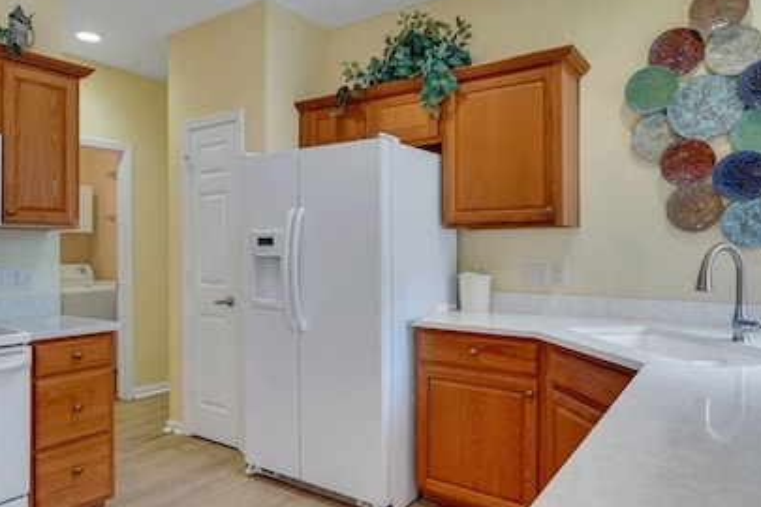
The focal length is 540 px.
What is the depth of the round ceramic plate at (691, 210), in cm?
250.6
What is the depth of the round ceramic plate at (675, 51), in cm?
255.3
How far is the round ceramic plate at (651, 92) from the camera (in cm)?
260.9
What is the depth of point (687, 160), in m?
2.521
